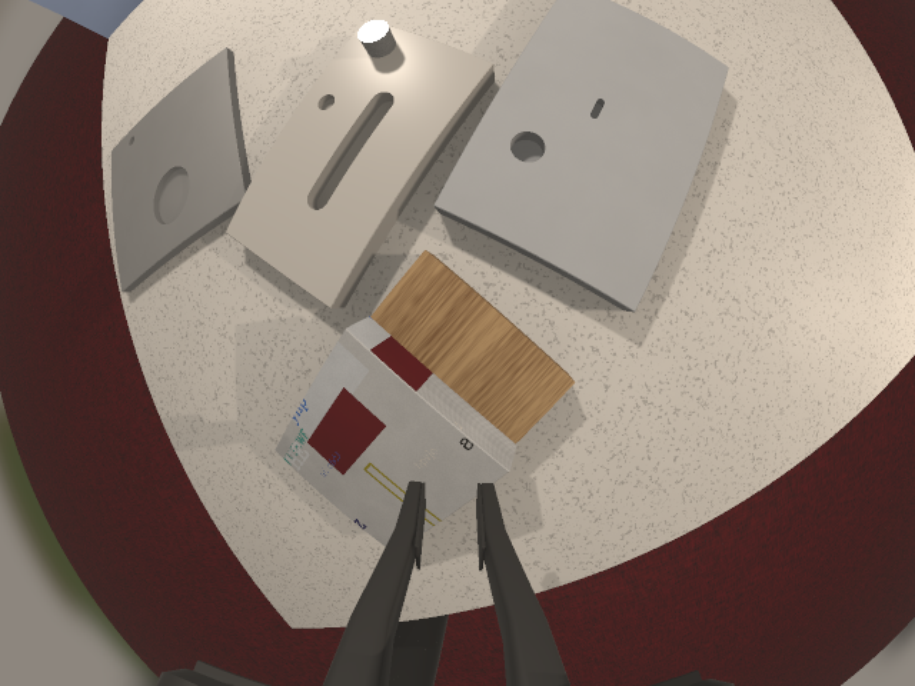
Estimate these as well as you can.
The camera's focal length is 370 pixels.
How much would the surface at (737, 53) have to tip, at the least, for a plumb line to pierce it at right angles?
About 0°.
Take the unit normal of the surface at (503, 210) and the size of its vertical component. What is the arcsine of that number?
About 90°.
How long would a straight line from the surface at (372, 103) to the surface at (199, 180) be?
About 5 inches.
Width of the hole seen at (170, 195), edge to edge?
About 2 inches.
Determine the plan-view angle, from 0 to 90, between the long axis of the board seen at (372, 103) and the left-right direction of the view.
About 57°.
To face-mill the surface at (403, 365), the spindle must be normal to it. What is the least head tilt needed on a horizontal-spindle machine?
About 15°.
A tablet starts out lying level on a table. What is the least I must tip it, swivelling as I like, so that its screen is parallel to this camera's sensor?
About 10°.
